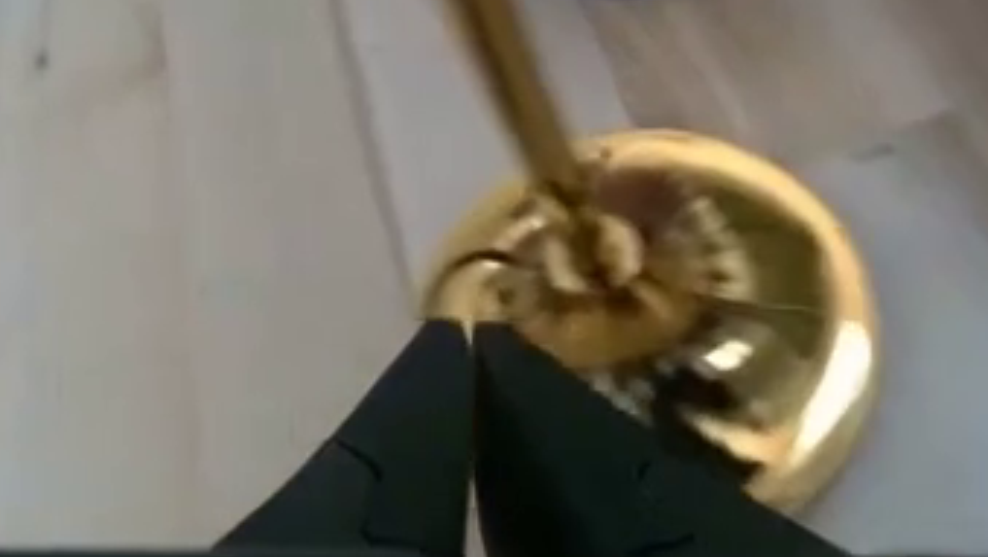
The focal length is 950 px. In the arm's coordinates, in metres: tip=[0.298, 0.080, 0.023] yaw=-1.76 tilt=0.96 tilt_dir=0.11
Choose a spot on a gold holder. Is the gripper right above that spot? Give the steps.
Gold holder: pixel (660, 255)
Spot straight below the gripper: (550, 442)
Gap right in the picture ≈ 0.021 m
Gap up in the picture ≈ 0.019 m
Picture right, in the arm's axes = (cos(yaw), sin(yaw)) = (cos(-1.76), sin(-1.76)) = (-0.188, -0.982)
Picture up, in the arm's axes = (-sin(yaw), cos(yaw)) = (0.982, -0.188)
Move = gap right × picture right + gap up × picture up = 0.021 × (-0.188, -0.982) + 0.019 × (0.982, -0.188) = (0.015, -0.024) m
Target = tip + move = (0.298, 0.080) + (0.015, -0.024) = (0.313, 0.056) m
Length of the move = √(0.015² + (-0.024)²) = 0.028 m
Lined up (within 0.02 m)? 0.028 ≥ 0.02, so no
